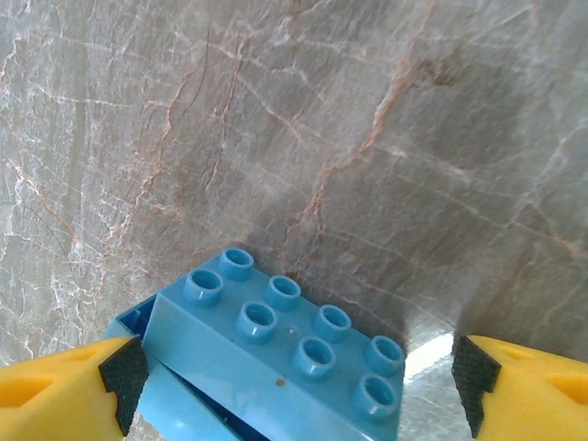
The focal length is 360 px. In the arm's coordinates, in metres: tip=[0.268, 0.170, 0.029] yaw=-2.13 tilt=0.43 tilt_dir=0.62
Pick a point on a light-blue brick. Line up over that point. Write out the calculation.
Light-blue brick: pixel (276, 326)
Going straight down, the gripper lands at: (299, 352)
Error right in the image ≈ -0.003 m
Error up in the image ≈ 0.011 m
Image right, in the arm's axes = (cos(yaw), sin(yaw)) = (cos(-2.13), sin(-2.13)) = (-0.531, -0.848)
Image up, in the arm's axes = (-sin(yaw), cos(yaw)) = (0.848, -0.531)
Move = error right × image right + error up × image up = -0.003 × (-0.531, -0.848) + 0.011 × (0.848, -0.531) = (0.011, -0.003) m
Target = tip + move = (0.268, 0.170) + (0.011, -0.003) = (0.279, 0.167) m
Length of the move = √(0.011² + (-0.003)²) = 0.011 m
Already lined up (within 0.02 m)? 0.011 < 0.02, so yes
